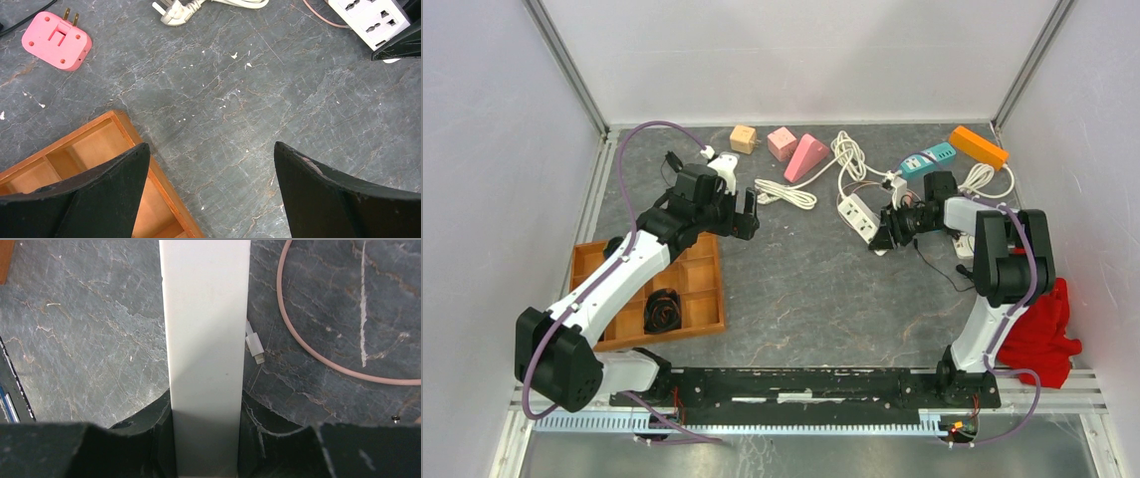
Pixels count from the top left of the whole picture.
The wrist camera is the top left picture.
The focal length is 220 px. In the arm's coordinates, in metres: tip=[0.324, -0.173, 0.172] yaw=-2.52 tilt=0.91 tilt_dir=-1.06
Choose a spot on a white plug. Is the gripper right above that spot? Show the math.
White plug: at (171, 12)
Spot straight below the gripper: (196, 134)
Error right in the image ≈ -0.034 m
Error up in the image ≈ 0.157 m
Image right, in the arm's axes = (cos(yaw), sin(yaw)) = (cos(-2.52), sin(-2.52)) = (-0.813, -0.582)
Image up, in the arm's axes = (-sin(yaw), cos(yaw)) = (0.582, -0.813)
Move = error right × image right + error up × image up = -0.034 × (-0.813, -0.582) + 0.157 × (0.582, -0.813) = (0.119, -0.108) m
Target = tip + move = (0.324, -0.173) + (0.119, -0.108) = (0.443, -0.281) m
Distance to move = √(0.119² + (-0.108)²) = 0.161 m
Lined up (within 0.02 m)? 0.161 ≥ 0.02, so no
